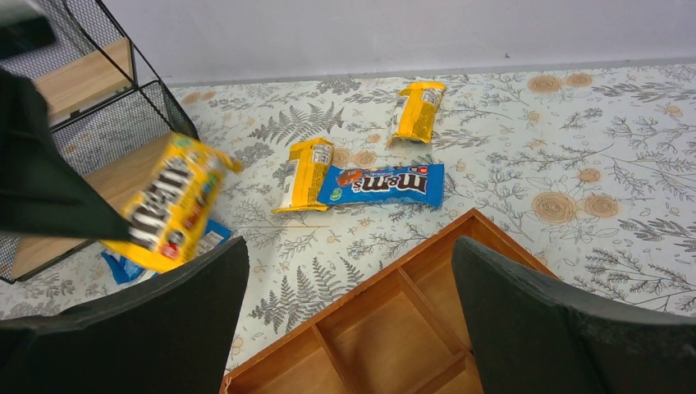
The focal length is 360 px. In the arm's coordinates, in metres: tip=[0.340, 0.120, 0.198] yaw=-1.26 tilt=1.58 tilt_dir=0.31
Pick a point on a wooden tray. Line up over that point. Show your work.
Wooden tray: pixel (385, 344)
Spot straight below the gripper: (411, 369)
Offset right in the image ≈ -0.020 m
Offset up in the image ≈ 0.021 m
Image right, in the arm's axes = (cos(yaw), sin(yaw)) = (cos(-1.26), sin(-1.26)) = (0.306, -0.952)
Image up, in the arm's axes = (-sin(yaw), cos(yaw)) = (0.952, 0.306)
Move = offset right × image right + offset up × image up = -0.020 × (0.306, -0.952) + 0.021 × (0.952, 0.306) = (0.014, 0.025) m
New position = tip + move = (0.340, 0.120) + (0.014, 0.025) = (0.354, 0.145) m
Length of the move = √(0.014² + 0.025²) = 0.029 m
Already lined up (within 0.02 m)? 0.029 ≥ 0.02, so no
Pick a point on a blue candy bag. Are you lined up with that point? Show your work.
Blue candy bag: pixel (387, 185)
Spot straight below the gripper: (411, 369)
Offset right in the image ≈ -0.004 m
Offset up in the image ≈ 0.183 m
Image right, in the arm's axes = (cos(yaw), sin(yaw)) = (cos(-1.26), sin(-1.26)) = (0.306, -0.952)
Image up, in the arm's axes = (-sin(yaw), cos(yaw)) = (0.952, 0.306)
Move = offset right × image right + offset up × image up = -0.004 × (0.306, -0.952) + 0.183 × (0.952, 0.306) = (0.173, 0.060) m
New position = tip + move = (0.340, 0.120) + (0.173, 0.060) = (0.513, 0.180) m
Length of the move = √(0.173² + 0.060²) = 0.183 m
Lined up (within 0.02 m)? 0.183 ≥ 0.02, so no
